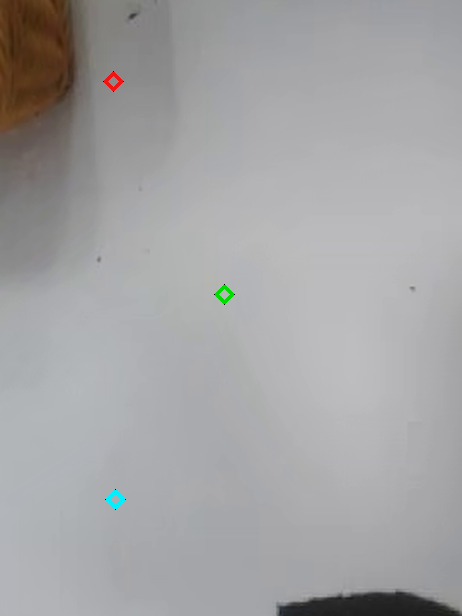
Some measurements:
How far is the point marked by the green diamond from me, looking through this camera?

The depth is 15.5 inches.

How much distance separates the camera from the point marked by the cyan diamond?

It's 17.2 inches away.

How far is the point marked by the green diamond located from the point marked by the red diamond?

Best guess: 4.8 inches.

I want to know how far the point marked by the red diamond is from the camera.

The camera is 16.6 inches from the point marked by the red diamond.

